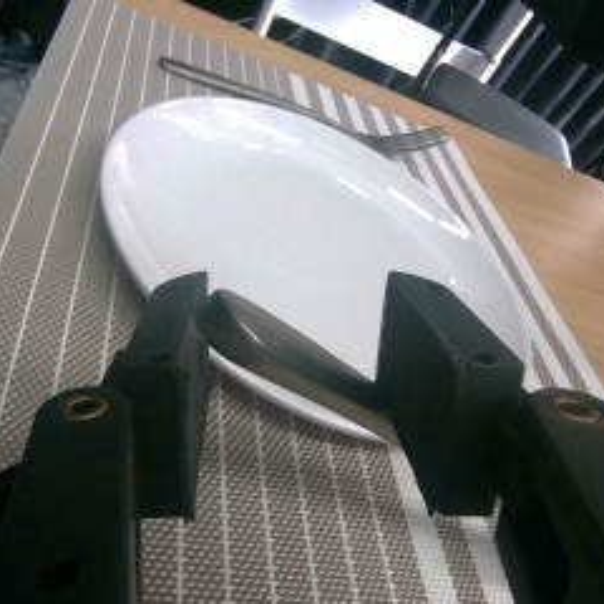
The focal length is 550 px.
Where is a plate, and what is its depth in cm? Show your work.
Position in the image: (280, 205)
Endpoints: (105, 159), (519, 316)
Size in the image = sqrt((519 - 105)^2 + (316 - 159)^2) = 443 px
Real size: about 19.9 cm
Depth = focal length * real size / size in the image = 550 * 19.9 / 443 = 24.7 cm
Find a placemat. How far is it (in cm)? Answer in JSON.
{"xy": [26, 330], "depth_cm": 16.8}
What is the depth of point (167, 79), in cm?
31.8
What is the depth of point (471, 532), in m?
0.184
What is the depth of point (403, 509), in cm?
17.9
